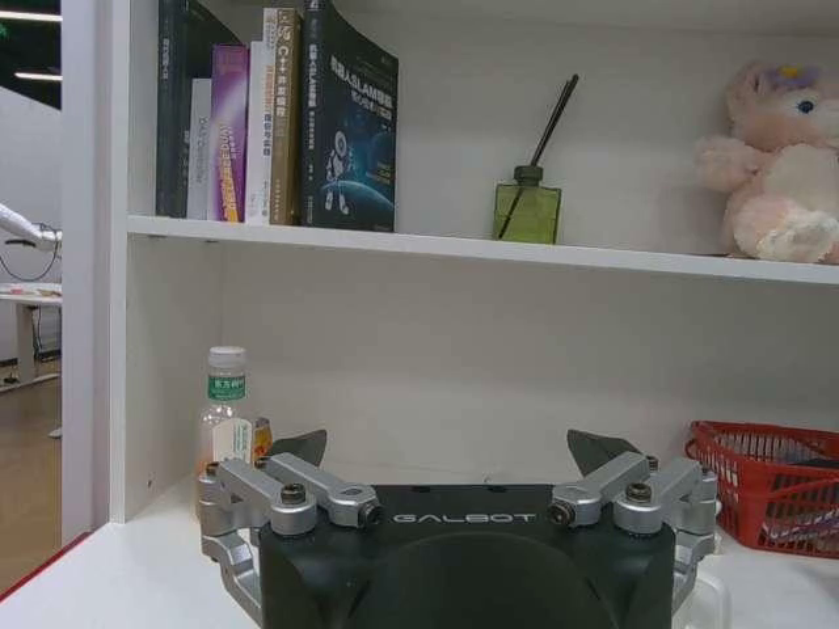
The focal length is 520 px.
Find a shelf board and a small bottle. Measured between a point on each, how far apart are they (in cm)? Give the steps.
Shelf board: pixel (144, 226), depth ≈ 53.8 cm
Small bottle: pixel (526, 206), depth ≈ 70.5 cm
Offset in the image plane ≈ 43.6 cm
Depth offset = 70.5 - 53.8 = 16.7 cm
Total distance = sqrt(offset in the image plane^2 + depth offset^2) = sqrt(43.6^2 + 16.7^2) = 46.7 cm
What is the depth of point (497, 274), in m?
0.750
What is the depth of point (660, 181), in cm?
73.2
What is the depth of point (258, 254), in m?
0.769
